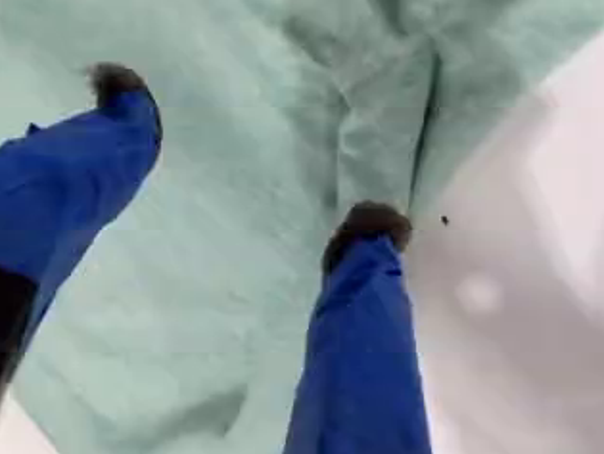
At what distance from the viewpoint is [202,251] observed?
1.027 ft

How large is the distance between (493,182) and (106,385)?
16.7 centimetres

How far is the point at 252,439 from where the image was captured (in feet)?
1.094

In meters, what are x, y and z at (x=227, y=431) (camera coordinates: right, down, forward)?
(-0.027, 0.075, 0.338)

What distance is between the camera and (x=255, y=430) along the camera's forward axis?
1.088ft

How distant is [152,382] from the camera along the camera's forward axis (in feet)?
1.122

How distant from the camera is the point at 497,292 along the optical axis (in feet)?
0.928

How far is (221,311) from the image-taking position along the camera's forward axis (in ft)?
1.049

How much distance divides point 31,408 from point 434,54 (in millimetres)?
224

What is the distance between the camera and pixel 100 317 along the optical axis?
1.117 feet

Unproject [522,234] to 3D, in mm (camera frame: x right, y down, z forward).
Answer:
(65, 2, 276)

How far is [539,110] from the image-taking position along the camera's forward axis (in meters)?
0.266

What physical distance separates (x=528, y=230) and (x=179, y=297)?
0.121 m

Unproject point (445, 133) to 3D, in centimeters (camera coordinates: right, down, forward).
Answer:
(4.0, -2.6, 26.2)

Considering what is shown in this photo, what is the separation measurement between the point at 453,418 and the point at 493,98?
105 mm

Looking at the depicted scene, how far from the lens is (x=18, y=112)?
0.341 metres

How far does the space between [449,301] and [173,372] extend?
4.23 inches
